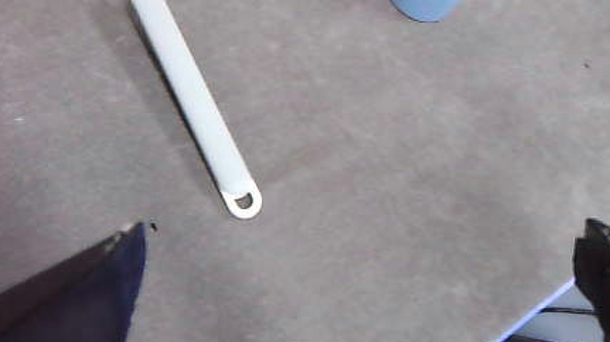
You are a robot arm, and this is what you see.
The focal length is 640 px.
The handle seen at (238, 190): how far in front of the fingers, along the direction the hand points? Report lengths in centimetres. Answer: 21.3 cm ahead.
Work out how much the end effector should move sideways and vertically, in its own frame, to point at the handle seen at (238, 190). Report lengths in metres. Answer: It's 0.072 m to the left and 0.097 m down in the gripper's frame.
